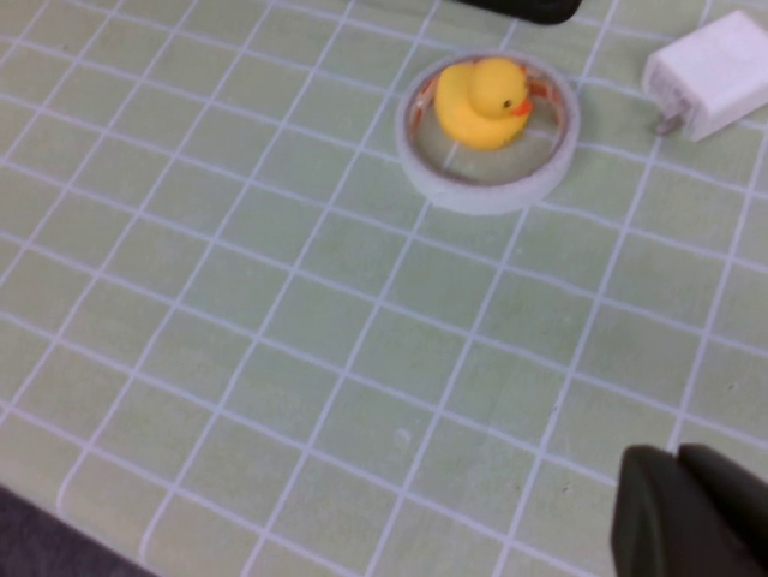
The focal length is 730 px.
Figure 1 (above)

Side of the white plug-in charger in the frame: right.
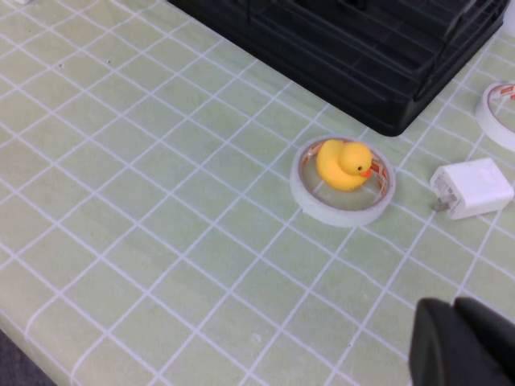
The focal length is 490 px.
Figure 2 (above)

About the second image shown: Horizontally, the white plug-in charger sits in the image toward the right.
